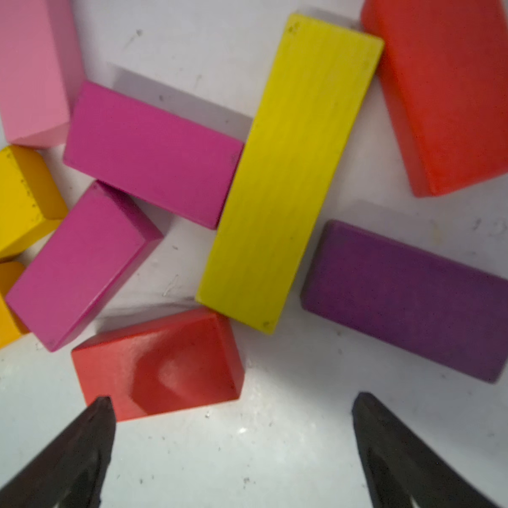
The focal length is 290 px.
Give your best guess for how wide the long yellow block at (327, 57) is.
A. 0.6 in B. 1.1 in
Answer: B.
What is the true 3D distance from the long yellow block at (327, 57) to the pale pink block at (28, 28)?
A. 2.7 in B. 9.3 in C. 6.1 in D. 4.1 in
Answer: D.
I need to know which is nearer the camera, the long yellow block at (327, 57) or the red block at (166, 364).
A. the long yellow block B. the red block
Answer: A.
